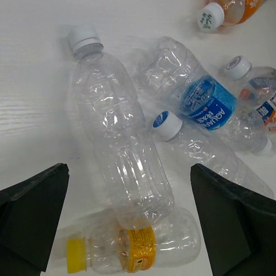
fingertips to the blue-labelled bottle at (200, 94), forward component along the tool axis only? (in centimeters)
12.2 centimeters

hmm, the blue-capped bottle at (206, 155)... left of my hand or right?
right

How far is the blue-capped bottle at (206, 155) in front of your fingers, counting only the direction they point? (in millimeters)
79 millimeters

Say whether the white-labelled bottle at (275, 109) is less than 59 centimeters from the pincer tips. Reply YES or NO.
YES

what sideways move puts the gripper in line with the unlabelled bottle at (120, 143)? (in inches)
left by 0.5 inches

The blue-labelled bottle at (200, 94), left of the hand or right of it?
right

